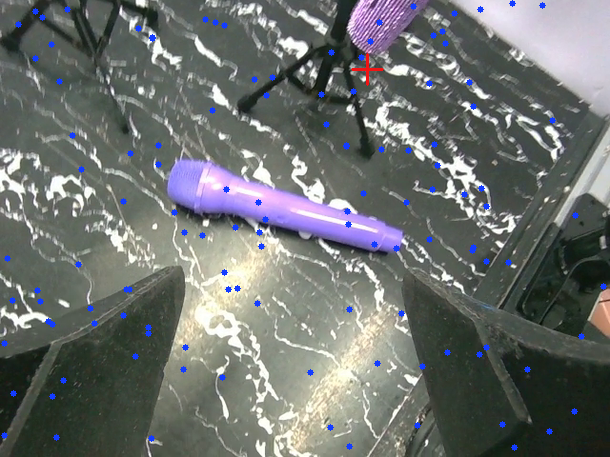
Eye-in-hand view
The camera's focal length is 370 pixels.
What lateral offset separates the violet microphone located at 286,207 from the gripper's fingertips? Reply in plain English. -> Lining my fingers up with the violet microphone located at 286,207 takes a sideways move of 10 millimeters left.
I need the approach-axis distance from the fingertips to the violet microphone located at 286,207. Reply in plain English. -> The axial distance from the jaws to the violet microphone located at 286,207 is 165 millimeters.
